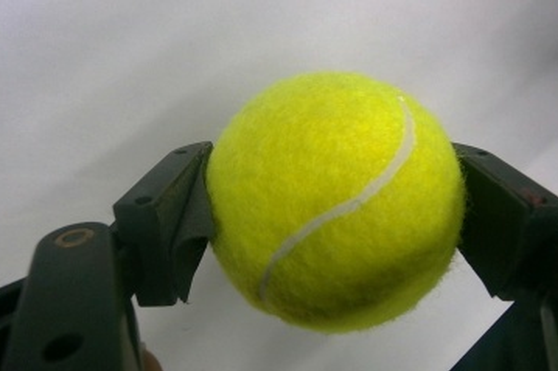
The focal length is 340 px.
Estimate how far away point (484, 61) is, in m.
0.17
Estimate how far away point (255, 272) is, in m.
0.06
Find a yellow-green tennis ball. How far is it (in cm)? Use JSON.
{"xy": [336, 182], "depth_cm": 5.7}
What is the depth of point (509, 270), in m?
0.06
